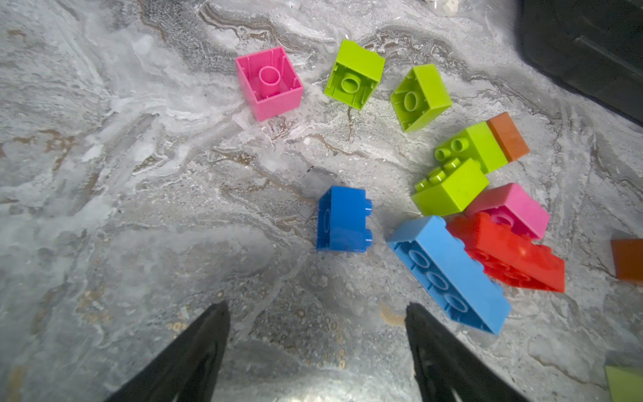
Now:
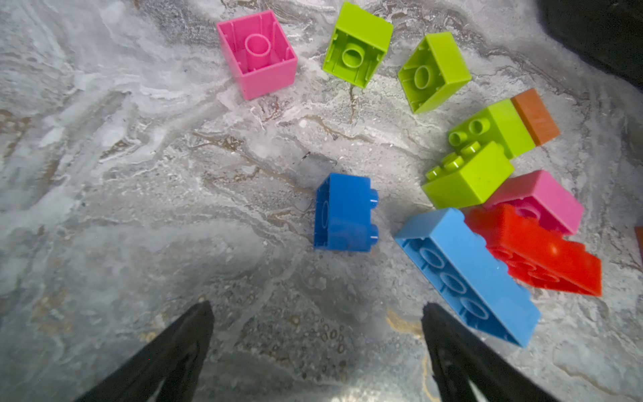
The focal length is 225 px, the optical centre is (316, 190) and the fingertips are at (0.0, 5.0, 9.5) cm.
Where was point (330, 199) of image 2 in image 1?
[331, 208]
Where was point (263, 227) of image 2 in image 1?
[272, 232]
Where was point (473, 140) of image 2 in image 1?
[454, 156]
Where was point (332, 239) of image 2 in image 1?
[333, 243]
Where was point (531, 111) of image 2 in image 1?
[504, 131]
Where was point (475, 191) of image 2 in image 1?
[455, 201]
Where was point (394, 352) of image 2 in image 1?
[387, 343]
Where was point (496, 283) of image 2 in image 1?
[473, 281]
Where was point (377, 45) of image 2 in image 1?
[371, 76]
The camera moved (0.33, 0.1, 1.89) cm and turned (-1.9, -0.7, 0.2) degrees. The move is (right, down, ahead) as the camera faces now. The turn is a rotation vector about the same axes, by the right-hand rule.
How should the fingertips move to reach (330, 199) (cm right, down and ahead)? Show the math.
Same point in image 1: (331, 208)
Lens distortion: small
With the camera's turn undone = (331, 208) rotated by (1.9, 0.7, -0.2) degrees = (334, 200)
Disparity in x = 334 - 330 = 4 px, too small to triangulate
Depth ≈ 9.8 cm
Right of the camera = (x - centre x) * depth / focal length = (330 - 316) * 9.8 / 225 = 0.6 cm
Down from the camera = (y - centre y) * depth / focal length = (199 - 190) * 9.8 / 225 = 0.4 cm
Offset = (right, down, depth) - fingertips = (0.6, 0.4, 9.8) - (0.0, 5.0, 9.5) = (0.6, -4.6, 0.3) cm
Is that point where the fingertips would close? no
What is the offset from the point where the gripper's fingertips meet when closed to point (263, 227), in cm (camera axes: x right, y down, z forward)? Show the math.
Same point in image 1: (272, 232)
Lens distortion: small
With the camera's turn undone = (272, 232) rotated by (1.9, 0.7, -0.2) degrees = (275, 224)
Disparity in x = 275 - 263 = 12 px
Pixels from centre = 275 - 316 = -41 px
Depth = (focal length * move right - pixels from centre * move ahead) / disparity = (225 * 0.33 - (-41) * 1.89) / 12 = (74.25 - (-77.49)) / 12 = 151.74 / 12 = 12.6 cm
Right of the camera = (x - centre x) * depth / focal length = (263 - 316) * 12.6 / 225 = -3.0 cm
Down from the camera = (y - centre y) * depth / focal length = (227 - 190) * 12.6 / 225 = 2.1 cm
Offset = (right, down, depth) - fingertips = (-3.0, 2.1, 12.6) - (0.0, 5.0, 9.5) = (-3.0, -2.9, 3.1) cm
Is that point where the fingertips would close? no
